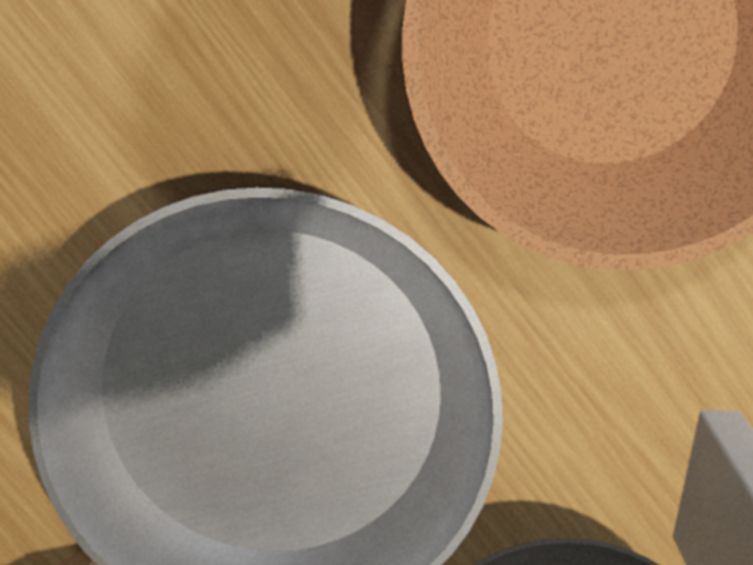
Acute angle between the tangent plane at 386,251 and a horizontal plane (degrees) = 51
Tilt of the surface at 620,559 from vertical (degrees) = 39
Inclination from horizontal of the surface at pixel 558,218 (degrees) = 52
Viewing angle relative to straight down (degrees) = 14
